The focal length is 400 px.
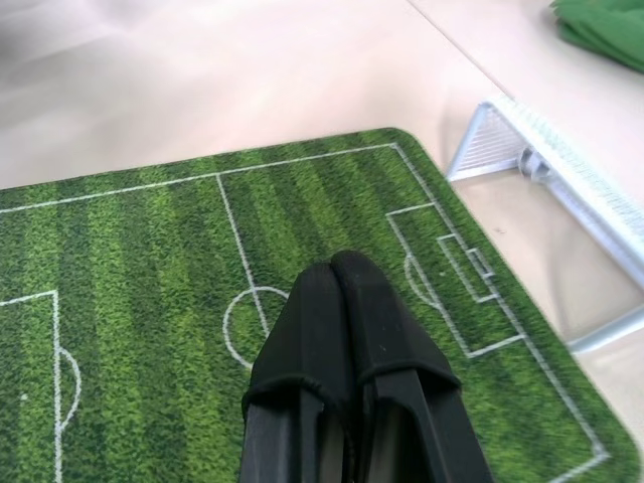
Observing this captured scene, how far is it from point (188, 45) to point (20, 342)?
0.744ft

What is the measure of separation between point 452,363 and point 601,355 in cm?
7.1

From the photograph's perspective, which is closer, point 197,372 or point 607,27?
point 197,372

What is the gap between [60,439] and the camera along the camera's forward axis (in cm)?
13.1

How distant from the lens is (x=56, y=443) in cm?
13.1

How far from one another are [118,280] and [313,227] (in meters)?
0.09

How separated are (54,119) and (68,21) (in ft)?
0.37

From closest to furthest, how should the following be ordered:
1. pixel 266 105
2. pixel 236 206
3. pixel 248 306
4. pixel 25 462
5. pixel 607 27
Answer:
pixel 25 462
pixel 248 306
pixel 236 206
pixel 266 105
pixel 607 27

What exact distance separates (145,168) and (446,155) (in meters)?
0.17

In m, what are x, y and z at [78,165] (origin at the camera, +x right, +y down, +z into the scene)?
(-0.125, -0.039, 0.207)

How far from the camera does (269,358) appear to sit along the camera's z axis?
6.4 centimetres

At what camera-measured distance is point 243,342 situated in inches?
6.23

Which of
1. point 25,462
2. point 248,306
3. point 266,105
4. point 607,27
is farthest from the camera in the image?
point 607,27

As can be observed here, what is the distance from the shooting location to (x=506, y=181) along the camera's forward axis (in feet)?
0.76

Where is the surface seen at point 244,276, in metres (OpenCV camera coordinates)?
(-0.032, 0.016, 0.176)

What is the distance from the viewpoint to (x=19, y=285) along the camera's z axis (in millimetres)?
162

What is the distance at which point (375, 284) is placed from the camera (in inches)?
3.02

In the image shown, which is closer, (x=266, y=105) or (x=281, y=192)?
(x=281, y=192)

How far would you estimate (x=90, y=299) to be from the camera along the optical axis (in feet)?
0.53

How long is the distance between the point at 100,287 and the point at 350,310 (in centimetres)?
13.6

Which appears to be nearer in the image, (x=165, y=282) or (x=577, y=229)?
(x=165, y=282)

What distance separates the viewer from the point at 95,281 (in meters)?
0.17

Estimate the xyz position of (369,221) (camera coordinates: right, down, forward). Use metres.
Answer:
(0.027, -0.010, 0.202)
